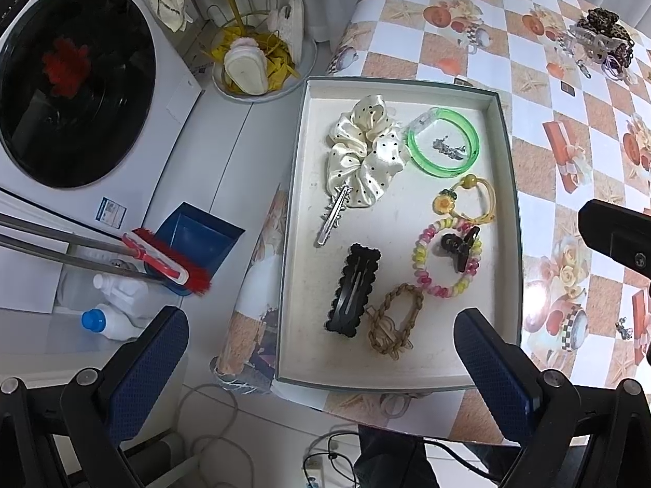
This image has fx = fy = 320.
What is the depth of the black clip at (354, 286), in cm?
28.1
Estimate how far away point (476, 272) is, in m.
0.272
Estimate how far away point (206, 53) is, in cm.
110.7
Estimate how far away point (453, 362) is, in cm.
25.3
